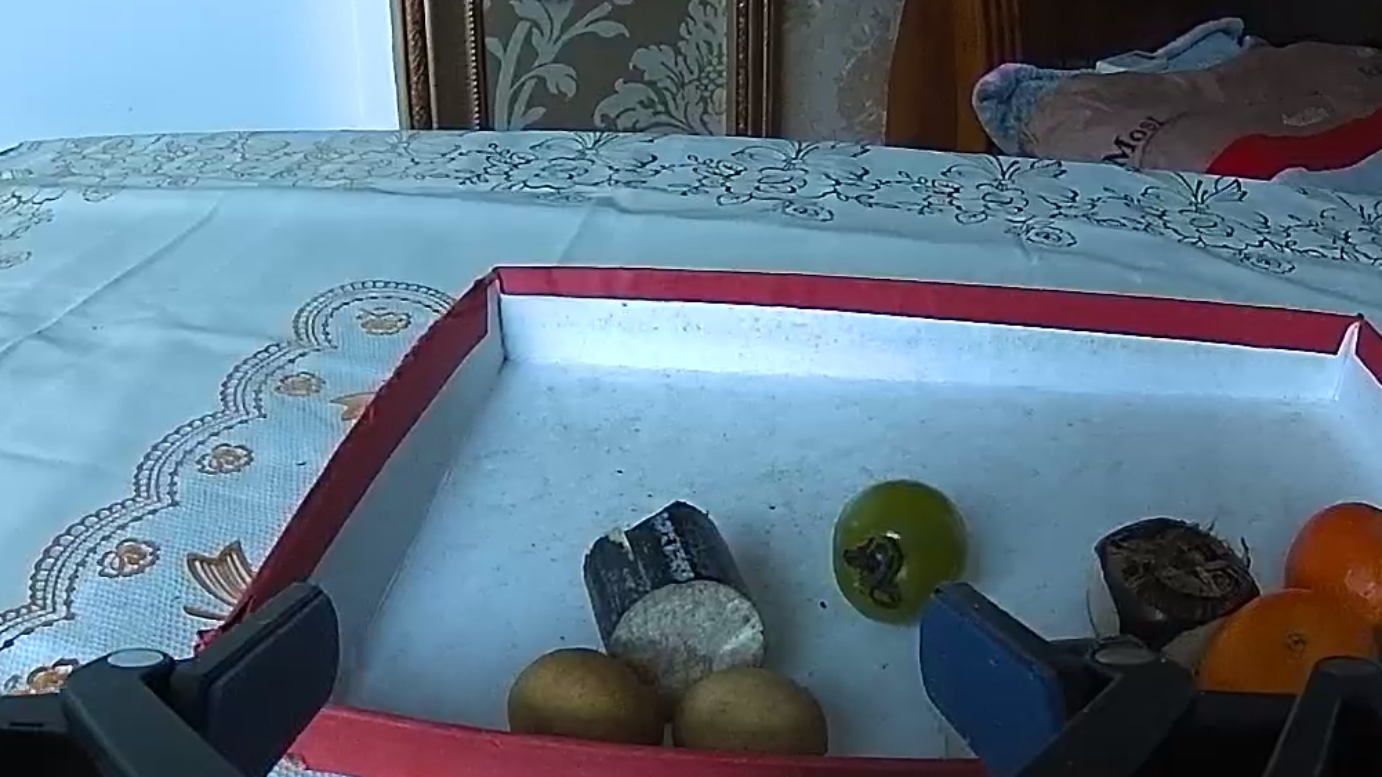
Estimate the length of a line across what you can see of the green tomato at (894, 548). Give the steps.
Real size ≈ 3.3 cm
Opposite edges: (843, 595), (949, 498)
Size in pixels = √((949 - 843)² + (595 - 498)²) = 144 px
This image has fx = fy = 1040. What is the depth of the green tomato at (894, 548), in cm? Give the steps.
Distance = focal length · real size / size in pixels = 1040 · 3.3 / 144 = 23.8 cm
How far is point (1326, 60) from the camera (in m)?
1.38
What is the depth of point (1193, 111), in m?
1.03
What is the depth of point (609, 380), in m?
0.34
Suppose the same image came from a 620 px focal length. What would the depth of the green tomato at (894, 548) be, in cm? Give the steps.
Distance = focal length · real size / size in pixels = 620 · 3.3 / 144 = 14.2 cm
